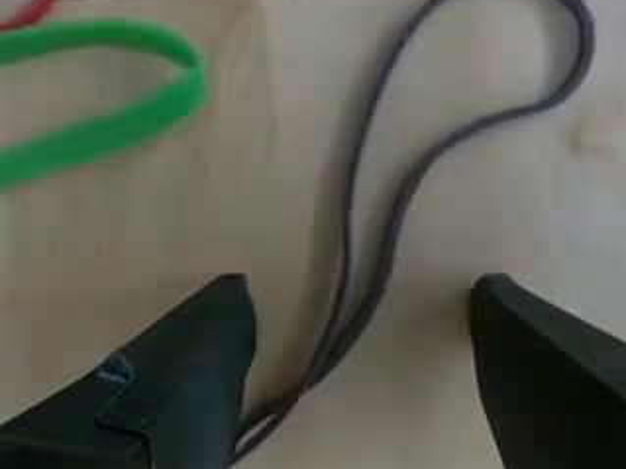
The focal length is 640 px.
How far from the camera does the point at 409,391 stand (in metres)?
0.111

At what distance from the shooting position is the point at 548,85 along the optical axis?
11.0 centimetres

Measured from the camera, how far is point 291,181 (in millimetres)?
108

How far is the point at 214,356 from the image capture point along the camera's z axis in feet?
0.262

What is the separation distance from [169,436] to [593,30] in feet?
0.314

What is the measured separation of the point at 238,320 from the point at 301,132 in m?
0.034

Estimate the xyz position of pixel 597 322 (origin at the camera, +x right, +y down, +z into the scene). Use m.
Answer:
(0.050, 0.015, 0.112)

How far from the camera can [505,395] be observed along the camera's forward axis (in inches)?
3.66

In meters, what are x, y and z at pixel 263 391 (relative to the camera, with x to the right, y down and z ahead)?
(-0.008, 0.026, 0.110)

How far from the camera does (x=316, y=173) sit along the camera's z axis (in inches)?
4.27

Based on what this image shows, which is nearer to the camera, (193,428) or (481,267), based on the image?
(193,428)

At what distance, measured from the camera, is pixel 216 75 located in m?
0.107

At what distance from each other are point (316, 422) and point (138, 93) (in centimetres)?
6.3

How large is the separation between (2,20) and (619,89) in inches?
4.18

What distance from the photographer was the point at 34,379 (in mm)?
108

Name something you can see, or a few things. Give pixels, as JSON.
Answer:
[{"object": "grey band", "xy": [452, 136]}]

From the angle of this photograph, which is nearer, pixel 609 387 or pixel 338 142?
pixel 609 387

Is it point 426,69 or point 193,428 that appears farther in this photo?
point 426,69
